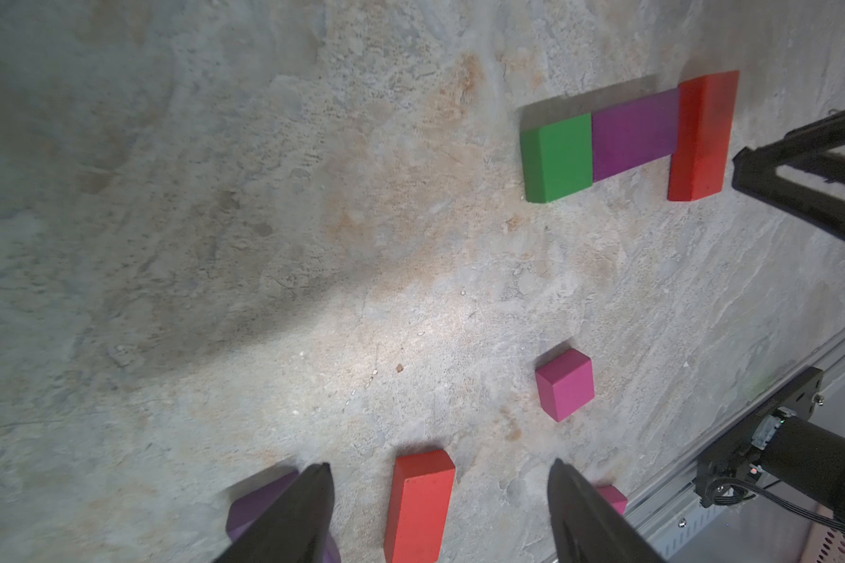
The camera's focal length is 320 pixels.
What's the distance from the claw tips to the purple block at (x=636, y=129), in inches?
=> 6.5
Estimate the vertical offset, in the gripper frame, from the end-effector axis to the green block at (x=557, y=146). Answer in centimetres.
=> up by 8.0
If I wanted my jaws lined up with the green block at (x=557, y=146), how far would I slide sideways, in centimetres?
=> right by 4.9
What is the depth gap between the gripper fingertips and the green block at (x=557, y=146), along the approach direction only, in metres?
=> 0.086
